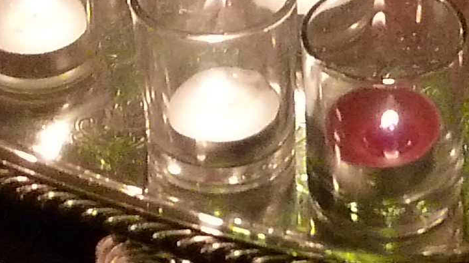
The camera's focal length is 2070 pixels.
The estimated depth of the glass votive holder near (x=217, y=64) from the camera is 26.6 inches.
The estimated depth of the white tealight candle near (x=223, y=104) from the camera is 26.8 inches.
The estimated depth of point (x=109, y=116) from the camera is 27.6 inches.
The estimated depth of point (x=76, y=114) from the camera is 27.6 inches.
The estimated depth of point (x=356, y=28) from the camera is 27.3 inches.
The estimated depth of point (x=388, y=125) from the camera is 26.0 inches.
